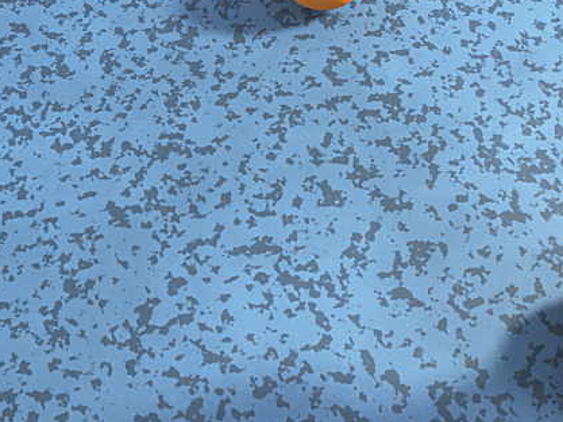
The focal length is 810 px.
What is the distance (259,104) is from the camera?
23.31 inches

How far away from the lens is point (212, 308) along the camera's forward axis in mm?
514

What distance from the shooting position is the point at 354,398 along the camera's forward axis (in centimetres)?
49.1

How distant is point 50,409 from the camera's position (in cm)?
47.8

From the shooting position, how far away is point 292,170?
56.6 centimetres

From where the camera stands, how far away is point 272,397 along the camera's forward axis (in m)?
0.489

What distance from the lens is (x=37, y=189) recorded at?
0.550 m
